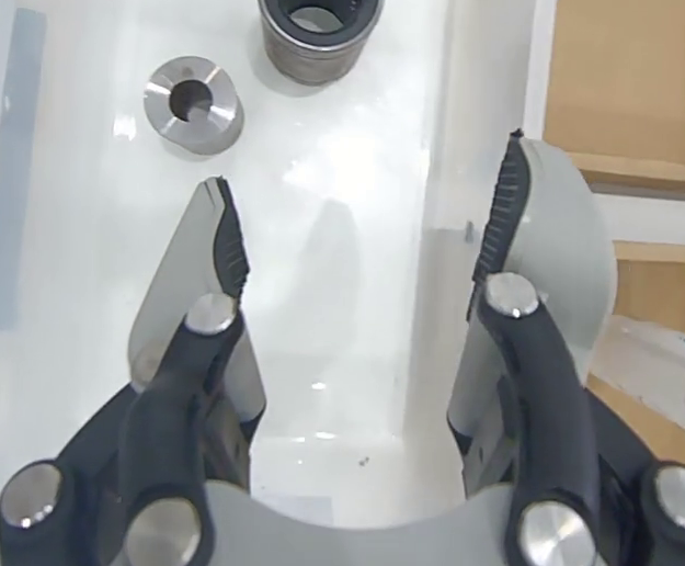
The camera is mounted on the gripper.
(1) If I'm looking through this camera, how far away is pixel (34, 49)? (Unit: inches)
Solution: That's 7.1 inches.
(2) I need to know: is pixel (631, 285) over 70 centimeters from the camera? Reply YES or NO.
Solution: NO
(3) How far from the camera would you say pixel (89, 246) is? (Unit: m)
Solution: Roughly 0.271 meters.
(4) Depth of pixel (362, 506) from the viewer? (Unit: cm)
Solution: Around 30.7 centimeters.
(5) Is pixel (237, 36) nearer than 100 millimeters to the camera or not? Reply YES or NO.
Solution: NO
